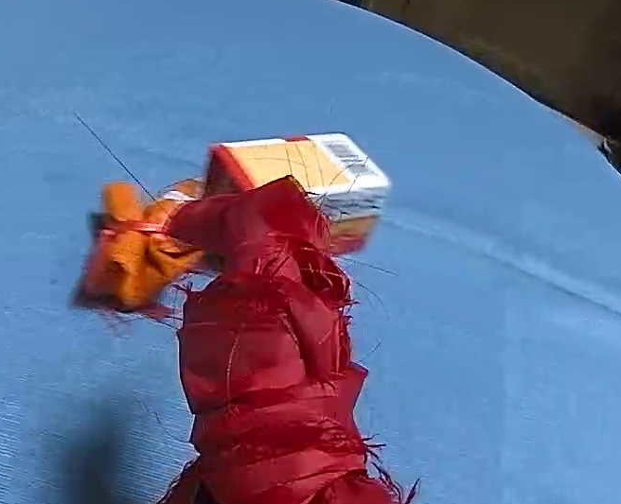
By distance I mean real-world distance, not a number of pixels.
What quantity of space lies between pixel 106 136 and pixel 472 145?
11.44 inches

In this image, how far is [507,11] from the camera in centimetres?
239.1

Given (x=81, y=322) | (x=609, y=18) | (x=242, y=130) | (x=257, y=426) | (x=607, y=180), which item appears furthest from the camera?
(x=609, y=18)

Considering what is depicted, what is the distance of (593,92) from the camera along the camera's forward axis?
2.477 meters

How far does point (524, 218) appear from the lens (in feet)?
1.326

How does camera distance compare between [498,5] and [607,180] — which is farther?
[498,5]

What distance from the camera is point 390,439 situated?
0.236m

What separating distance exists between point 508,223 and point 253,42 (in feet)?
0.924

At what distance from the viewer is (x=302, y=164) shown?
0.934 ft

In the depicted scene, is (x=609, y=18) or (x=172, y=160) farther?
(x=609, y=18)

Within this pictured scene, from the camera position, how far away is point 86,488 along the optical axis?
185 millimetres

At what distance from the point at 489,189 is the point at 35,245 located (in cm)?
31.5

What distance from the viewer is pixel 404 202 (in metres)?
0.372

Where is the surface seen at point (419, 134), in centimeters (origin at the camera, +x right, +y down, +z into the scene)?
(8.7, -9.5, 45.4)

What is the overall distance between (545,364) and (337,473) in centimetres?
24.2

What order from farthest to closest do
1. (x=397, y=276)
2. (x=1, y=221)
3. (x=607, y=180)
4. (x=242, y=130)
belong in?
(x=607, y=180) > (x=242, y=130) > (x=397, y=276) > (x=1, y=221)

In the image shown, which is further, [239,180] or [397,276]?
[397,276]

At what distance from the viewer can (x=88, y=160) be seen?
1.061 feet

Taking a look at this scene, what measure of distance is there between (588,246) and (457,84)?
0.783 ft

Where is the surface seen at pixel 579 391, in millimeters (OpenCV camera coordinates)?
(150, 72, 290)

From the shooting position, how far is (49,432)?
0.196m

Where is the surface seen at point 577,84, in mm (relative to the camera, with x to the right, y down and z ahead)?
(1266, -827, 2485)

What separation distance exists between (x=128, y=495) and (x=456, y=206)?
0.285 metres
